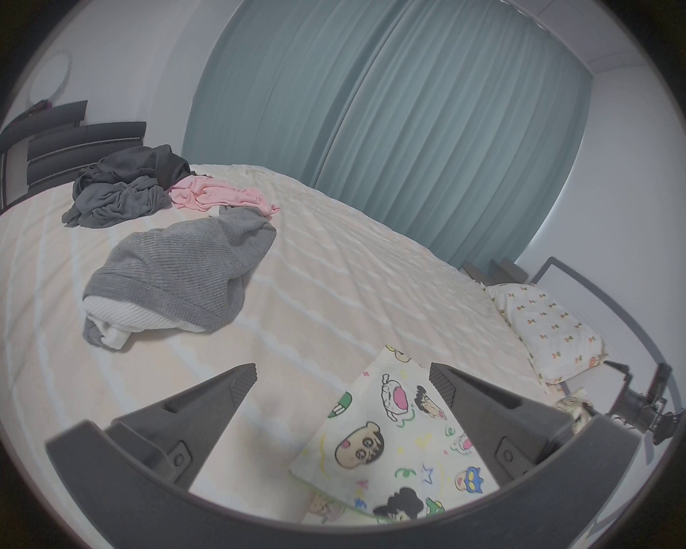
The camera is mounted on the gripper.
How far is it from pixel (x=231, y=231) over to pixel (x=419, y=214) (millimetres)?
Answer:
1242 mm
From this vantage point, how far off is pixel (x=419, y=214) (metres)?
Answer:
1.209 m
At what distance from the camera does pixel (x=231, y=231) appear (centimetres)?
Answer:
26.4 cm
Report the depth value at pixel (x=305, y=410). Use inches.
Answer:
6.0 in
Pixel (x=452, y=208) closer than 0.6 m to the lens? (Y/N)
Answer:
N
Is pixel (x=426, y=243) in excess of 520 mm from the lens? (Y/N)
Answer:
Y
